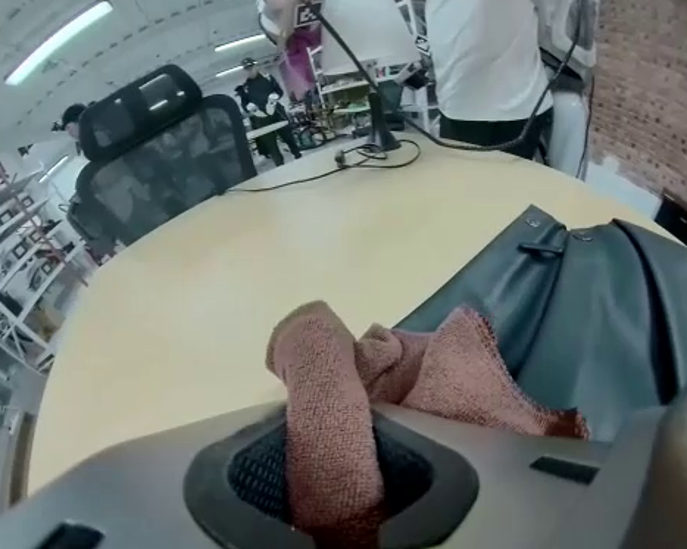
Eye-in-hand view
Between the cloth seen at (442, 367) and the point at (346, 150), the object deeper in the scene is the point at (346, 150).
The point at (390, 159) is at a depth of 44 cm.
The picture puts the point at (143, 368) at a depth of 16 cm.
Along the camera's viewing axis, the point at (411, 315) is 15 cm out.
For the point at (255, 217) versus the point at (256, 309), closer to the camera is the point at (256, 309).
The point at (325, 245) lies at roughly 25 cm from the camera.
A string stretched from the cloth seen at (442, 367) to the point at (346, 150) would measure 57 cm.
